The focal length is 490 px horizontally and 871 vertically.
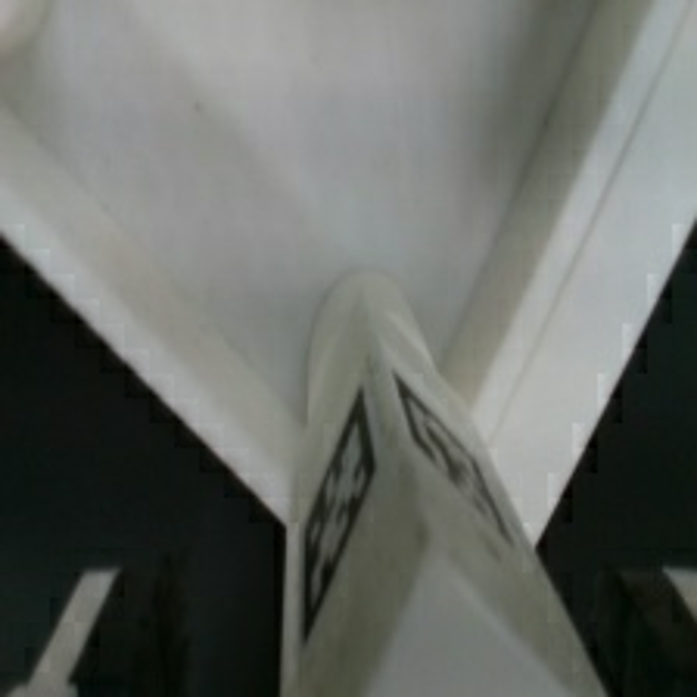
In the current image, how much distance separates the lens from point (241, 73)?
13.2cm

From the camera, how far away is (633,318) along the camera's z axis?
4.84 inches

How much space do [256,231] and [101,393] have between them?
0.174 ft

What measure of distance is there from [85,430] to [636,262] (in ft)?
0.499

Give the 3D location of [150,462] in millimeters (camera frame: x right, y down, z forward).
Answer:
(-61, 20, 148)

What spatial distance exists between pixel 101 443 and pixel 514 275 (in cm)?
12.1

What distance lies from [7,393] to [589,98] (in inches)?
6.50

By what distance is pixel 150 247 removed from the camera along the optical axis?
13.8 centimetres

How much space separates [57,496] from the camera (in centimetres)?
14.8

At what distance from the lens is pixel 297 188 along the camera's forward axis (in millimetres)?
138

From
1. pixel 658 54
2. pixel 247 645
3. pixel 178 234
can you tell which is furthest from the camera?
pixel 247 645

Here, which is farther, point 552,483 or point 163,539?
point 163,539

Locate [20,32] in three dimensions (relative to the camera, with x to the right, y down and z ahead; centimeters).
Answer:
(-8.4, -4.4, 12.4)

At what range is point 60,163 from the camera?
0.132 metres

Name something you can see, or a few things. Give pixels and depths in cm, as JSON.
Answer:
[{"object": "tabletop", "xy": [281, 157], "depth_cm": 13.6}, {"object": "leg", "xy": [390, 499], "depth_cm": 6.3}]

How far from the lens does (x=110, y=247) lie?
127mm

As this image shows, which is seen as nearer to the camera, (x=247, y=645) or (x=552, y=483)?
(x=552, y=483)

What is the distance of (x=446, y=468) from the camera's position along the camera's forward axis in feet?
0.241
